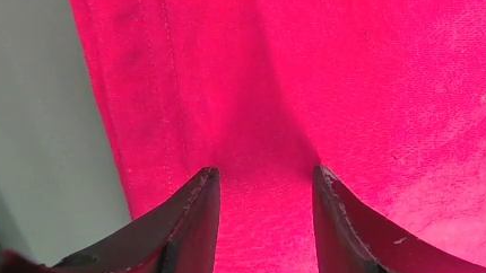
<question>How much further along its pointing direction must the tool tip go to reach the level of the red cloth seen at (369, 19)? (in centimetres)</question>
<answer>Around 2.4 centimeters</answer>
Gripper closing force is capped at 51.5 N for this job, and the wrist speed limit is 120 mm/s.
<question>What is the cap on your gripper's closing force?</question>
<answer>51.5 N</answer>
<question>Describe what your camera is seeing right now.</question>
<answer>A bright pinkish-red cloth fills most of the view over a plain grey surface, with two dark gripper fingers reaching in from the bottom edge.</answer>
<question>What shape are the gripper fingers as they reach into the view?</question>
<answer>They taper towards narrow, blunt tips.</answer>
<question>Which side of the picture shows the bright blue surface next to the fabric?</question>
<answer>The surface next to the fabric is grey, not blue, and it's on the left.</answer>
